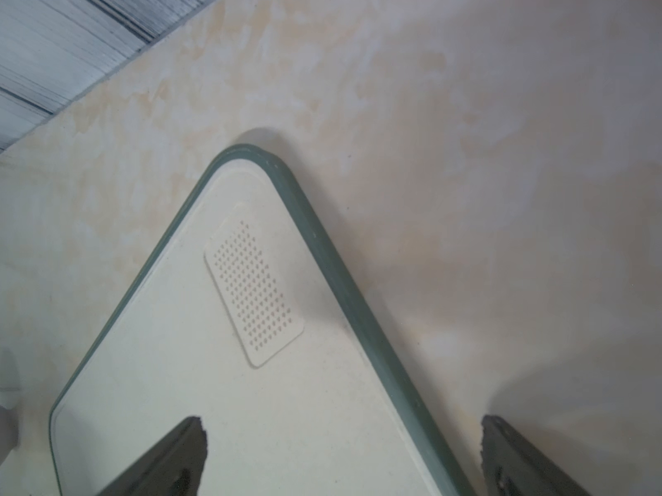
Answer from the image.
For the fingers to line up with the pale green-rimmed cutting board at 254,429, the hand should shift 5.2 centimetres left.
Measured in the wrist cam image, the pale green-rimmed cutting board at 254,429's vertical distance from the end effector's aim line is 6.2 centimetres down.
